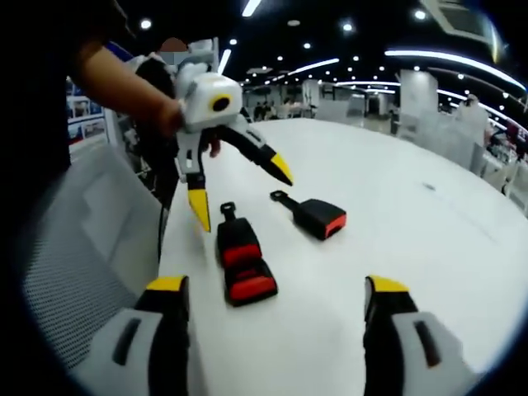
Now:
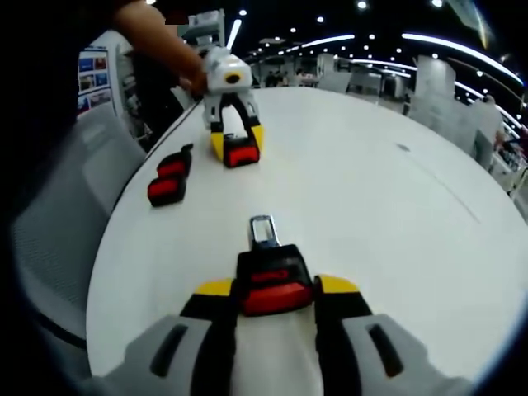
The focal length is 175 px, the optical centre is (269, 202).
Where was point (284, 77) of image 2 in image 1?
[271, 107]
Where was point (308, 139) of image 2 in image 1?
[358, 194]
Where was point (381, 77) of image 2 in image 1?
[364, 97]
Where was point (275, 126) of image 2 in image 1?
[315, 177]
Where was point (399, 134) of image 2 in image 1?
[416, 168]
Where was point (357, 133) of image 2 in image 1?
[389, 177]
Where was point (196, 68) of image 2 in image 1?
moved
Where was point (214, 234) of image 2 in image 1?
[343, 327]
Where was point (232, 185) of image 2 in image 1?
[326, 266]
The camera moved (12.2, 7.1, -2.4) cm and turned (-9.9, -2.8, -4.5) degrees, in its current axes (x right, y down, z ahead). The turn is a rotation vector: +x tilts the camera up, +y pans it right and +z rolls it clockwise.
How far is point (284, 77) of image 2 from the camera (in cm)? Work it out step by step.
Same point in image 1: (271, 107)
Lens distortion: too large to triangulate
Depth ≈ 475.1 cm
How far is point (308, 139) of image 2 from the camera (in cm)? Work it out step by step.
Same point in image 1: (358, 194)
Lens distortion: too large to triangulate
Depth ≈ 33.2 cm
